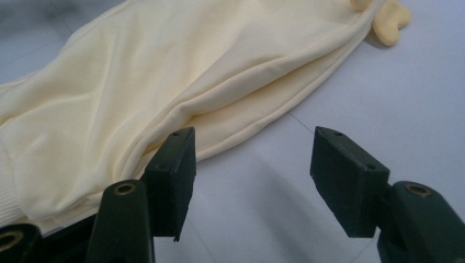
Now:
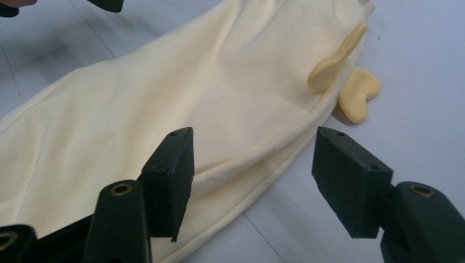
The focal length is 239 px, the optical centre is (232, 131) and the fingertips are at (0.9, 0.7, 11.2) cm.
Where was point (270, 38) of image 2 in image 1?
out of view
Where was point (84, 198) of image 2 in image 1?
[152, 96]
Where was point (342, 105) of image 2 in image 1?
[376, 29]
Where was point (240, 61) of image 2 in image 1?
out of view
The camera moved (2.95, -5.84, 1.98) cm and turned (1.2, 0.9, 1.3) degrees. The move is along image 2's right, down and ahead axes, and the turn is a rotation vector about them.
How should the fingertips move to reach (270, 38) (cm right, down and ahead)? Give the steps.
Match in image 1: out of view, so can't triangulate
Depth by eye ≈ 17.8 cm
Right of the camera = (x − centre x) × depth / focal length = (270 − 232) × 17.8 / 239 = 2.8 cm
Down from the camera = (y − centre y) × depth / focal length = (38 − 131) × 17.8 / 239 = -6.9 cm
Offset = (right, down, depth) − fingertips = (2.8, -6.9, 17.8) − (0.9, 0.7, 11.2) = (1.9, -7.6, 6.6) cm
Is that point where the fingertips would close? no
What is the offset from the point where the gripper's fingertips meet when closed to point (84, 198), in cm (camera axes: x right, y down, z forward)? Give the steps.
Match in image 1: (152, 96)
Lens distortion: small
With the camera's turn undone = (152, 96) rotated by (-1.2, -0.9, -1.3) degrees = (147, 103)
Disparity in y = 103 − 198 = -95 px
Pixels from centre = 103 − 131 = -28 px
Depth = (focal length × move down − pixels from centre × move ahead) / disparity = (239 × (-5.84) − (-28) × 1.98) / (-95) = (-1395.76 − (-55.44)) / (-95) = -1340.32 / (-95) = 14.1 cm
Right of the camera = (x − centre x) × depth / focal length = (84 − 232) × 14.1 / 239 = -8.7 cm
Down from the camera = (y − centre y) × depth / focal length = (198 − 131) × 14.1 / 239 = 4.0 cm
Offset = (right, down, depth) − fingertips = (-8.7, 4.0, 14.1) − (0.9, 0.7, 11.2) = (-9.6, 3.3, 2.9) cm
Is that point where the fingertips would close? no
